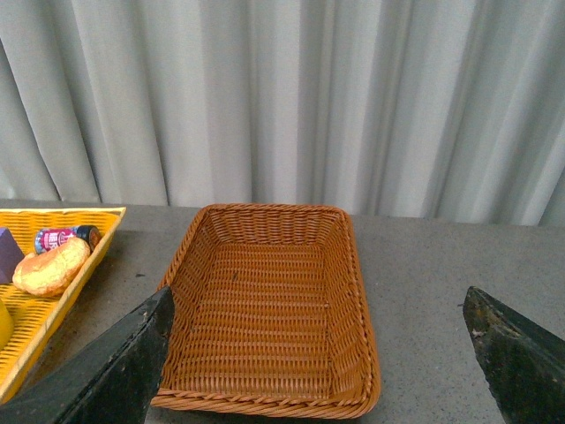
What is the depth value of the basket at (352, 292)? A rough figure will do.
16 inches
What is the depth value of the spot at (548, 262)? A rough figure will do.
23 inches
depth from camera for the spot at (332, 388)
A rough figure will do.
14 inches
